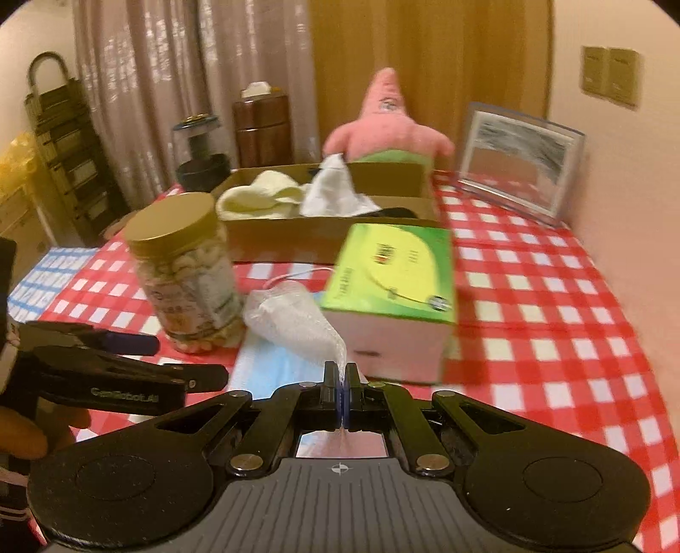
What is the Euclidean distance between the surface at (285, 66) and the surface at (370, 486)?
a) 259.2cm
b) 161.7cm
b

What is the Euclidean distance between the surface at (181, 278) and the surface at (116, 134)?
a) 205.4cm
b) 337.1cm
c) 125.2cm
a

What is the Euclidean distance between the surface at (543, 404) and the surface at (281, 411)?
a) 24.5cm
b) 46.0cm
a

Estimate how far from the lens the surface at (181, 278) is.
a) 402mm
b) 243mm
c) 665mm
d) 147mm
b

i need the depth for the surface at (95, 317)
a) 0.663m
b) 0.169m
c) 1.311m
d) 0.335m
d

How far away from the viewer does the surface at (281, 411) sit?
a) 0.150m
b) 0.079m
b

